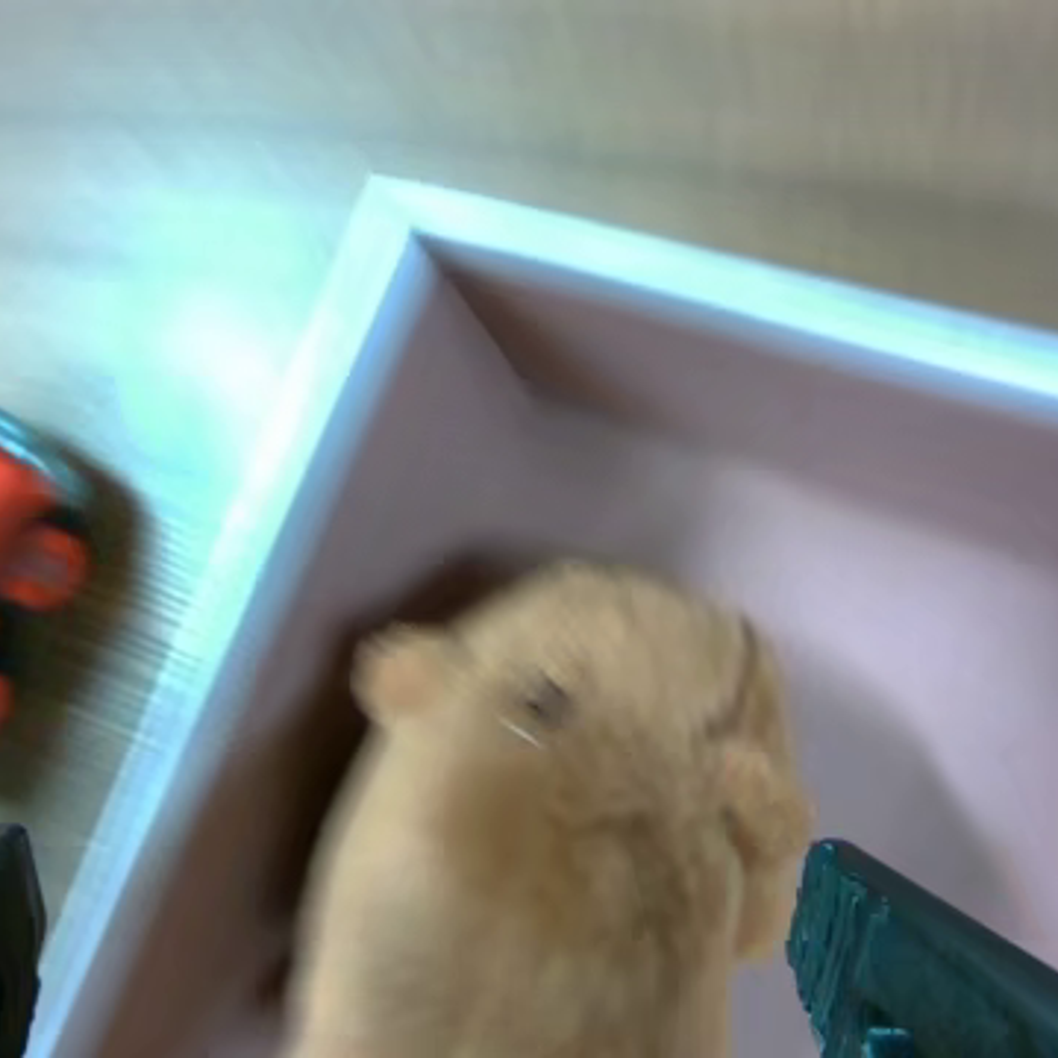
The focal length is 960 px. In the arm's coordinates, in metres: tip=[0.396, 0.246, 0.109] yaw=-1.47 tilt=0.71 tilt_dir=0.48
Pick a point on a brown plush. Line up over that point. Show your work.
Brown plush: at (565, 841)
Where the gripper would land: (519, 839)
Error right in the picture ≈ 0.006 m
Error up in the picture ≈ -0.001 m
Picture right, in the arm's axes = (cos(yaw), sin(yaw)) = (cos(-1.47), sin(-1.47)) = (0.101, -0.995)
Picture up, in the arm's axes = (-sin(yaw), cos(yaw)) = (0.995, 0.101)
Move = error right × picture right + error up × picture up = 0.006 × (0.101, -0.995) + (-0.001) × (0.995, 0.101) = (0.000, -0.006) m
Goal = tip + move = (0.396, 0.246) + (0.000, -0.006) = (0.396, 0.240) m
Length of the move = √(0.000² + (-0.006)²) = 0.006 m
Already lined up (within 0.02 m)? 0.006 < 0.02, so yes
